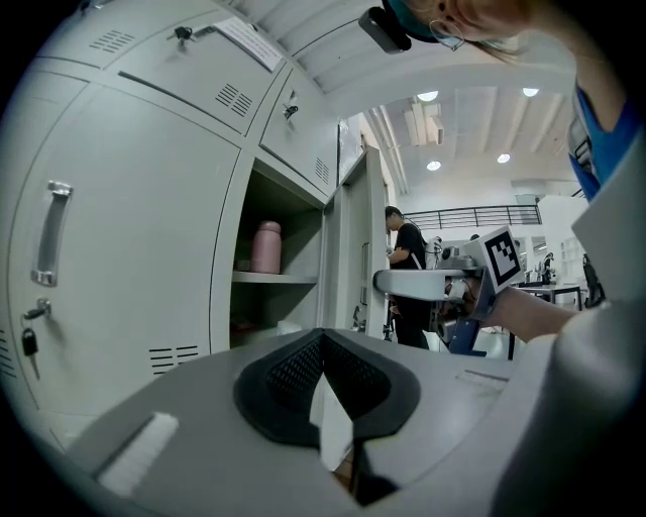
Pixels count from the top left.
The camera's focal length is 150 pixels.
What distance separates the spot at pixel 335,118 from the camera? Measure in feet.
approx. 1.7 ft

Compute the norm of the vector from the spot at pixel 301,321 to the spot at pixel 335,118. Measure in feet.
approx. 2.7 ft

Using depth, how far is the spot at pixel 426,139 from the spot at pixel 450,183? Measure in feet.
approx. 5.9 ft

